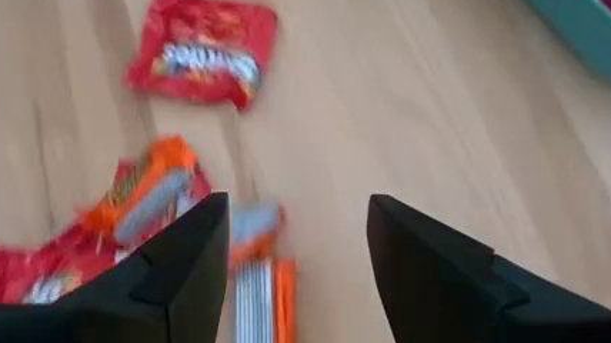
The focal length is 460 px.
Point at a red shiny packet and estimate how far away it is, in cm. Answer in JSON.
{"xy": [200, 63], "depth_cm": 27.9}
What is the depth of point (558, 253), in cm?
24.8
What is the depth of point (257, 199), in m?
0.27
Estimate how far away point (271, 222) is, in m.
0.25
